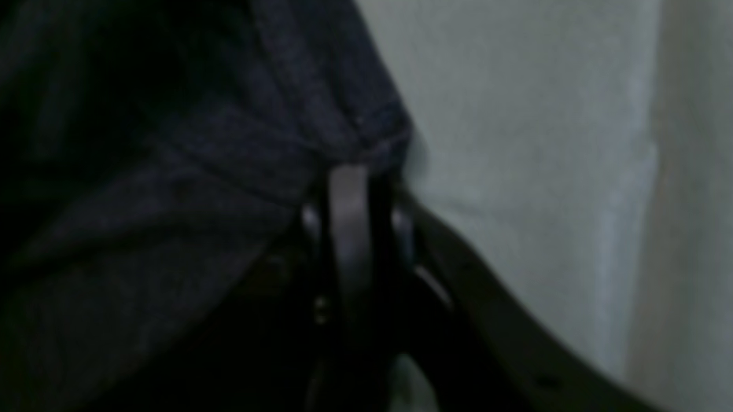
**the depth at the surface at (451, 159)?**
Approx. 12.7 cm.

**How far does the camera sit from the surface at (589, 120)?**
Approx. 12.7 cm.

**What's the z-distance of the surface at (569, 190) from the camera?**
Approx. 12.3 cm.

